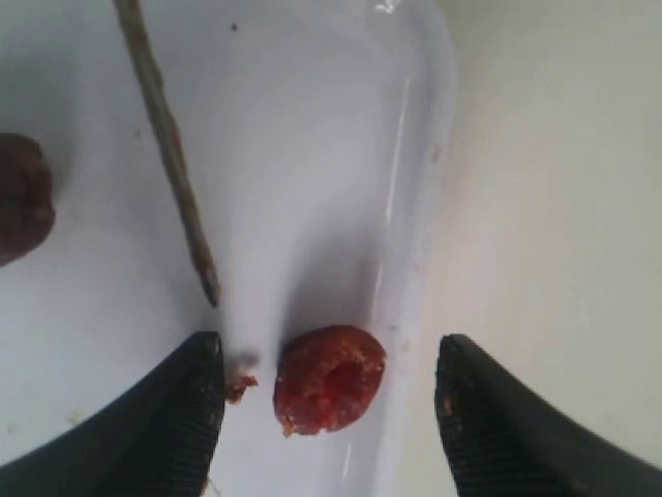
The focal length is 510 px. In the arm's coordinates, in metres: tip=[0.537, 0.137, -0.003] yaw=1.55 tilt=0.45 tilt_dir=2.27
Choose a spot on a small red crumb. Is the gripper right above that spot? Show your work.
Small red crumb: pixel (240, 386)
Spot straight below the gripper: (329, 365)
Gap right in the picture ≈ -0.019 m
Gap up in the picture ≈ -0.007 m
Picture right, in the arm's axes = (cos(yaw), sin(yaw)) = (cos(1.55), sin(1.55)) = (0.021, 1.000)
Picture up, in the arm's axes = (-sin(yaw), cos(yaw)) = (-1.000, 0.021)
Move = gap right × picture right + gap up × picture up = -0.019 × (0.021, 1.000) + (-0.007) × (-1.000, 0.021) = (0.007, -0.019) m
Target = tip + move = (0.537, 0.137) + (0.007, -0.019) = (0.544, 0.118) m
Distance to move = √(0.007² + (-0.019)²) = 0.02025 m
Lined up (within 0.02 m)? 0.02025 ≥ 0.02, so no
